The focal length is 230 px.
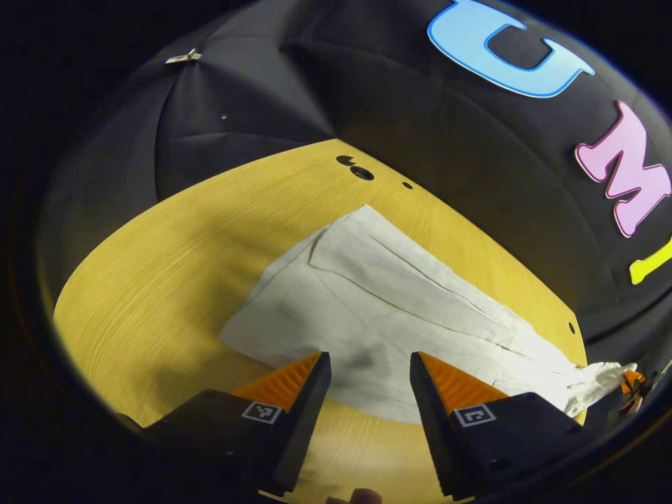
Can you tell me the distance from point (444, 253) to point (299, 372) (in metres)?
0.31

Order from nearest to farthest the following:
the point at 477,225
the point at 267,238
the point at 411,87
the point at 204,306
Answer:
the point at 204,306, the point at 267,238, the point at 411,87, the point at 477,225

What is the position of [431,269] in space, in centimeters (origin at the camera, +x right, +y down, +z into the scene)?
(12.6, 2.7, 27.7)

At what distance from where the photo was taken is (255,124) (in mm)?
422

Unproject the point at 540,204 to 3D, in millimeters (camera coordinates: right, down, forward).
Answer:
(460, -133, 344)

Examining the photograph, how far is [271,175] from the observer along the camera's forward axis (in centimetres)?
29.7

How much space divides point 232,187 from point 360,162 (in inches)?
12.14

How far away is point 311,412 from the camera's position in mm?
82

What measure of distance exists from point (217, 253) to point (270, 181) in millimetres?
150

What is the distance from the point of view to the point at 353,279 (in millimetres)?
221

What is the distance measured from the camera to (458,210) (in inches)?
19.71

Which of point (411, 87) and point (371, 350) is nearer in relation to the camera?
point (371, 350)

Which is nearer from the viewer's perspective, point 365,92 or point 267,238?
point 267,238

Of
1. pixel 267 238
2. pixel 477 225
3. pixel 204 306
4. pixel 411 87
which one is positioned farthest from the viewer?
pixel 477 225

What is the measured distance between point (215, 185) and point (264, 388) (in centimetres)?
25.5

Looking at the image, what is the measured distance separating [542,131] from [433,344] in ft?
1.51

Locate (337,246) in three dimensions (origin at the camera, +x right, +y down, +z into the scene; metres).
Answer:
(0.001, -0.006, 0.237)

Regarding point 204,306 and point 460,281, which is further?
point 460,281

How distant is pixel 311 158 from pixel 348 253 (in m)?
0.25

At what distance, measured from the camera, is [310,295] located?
0.19 metres

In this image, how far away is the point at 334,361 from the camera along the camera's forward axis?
156mm

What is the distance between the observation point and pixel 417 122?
36.5 cm

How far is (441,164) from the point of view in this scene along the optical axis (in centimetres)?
42.2
